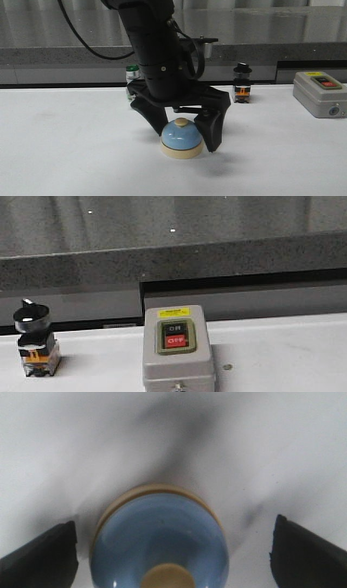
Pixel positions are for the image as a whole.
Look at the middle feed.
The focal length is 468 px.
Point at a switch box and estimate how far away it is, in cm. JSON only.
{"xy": [177, 357], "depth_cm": 37.7}
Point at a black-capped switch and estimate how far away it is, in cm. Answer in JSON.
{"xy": [37, 338], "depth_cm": 44.6}
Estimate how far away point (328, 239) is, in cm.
46.4
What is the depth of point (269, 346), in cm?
46.8
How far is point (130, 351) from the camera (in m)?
0.49
